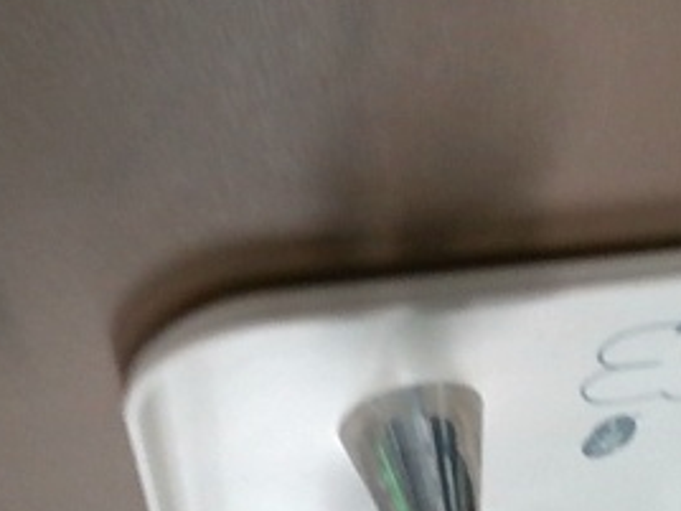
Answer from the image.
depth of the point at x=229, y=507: 0.297 m
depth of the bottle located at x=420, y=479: 0.253 m
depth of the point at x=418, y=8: 0.160 m
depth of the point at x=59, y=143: 0.170 m
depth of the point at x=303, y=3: 0.155 m
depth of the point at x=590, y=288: 0.219 m
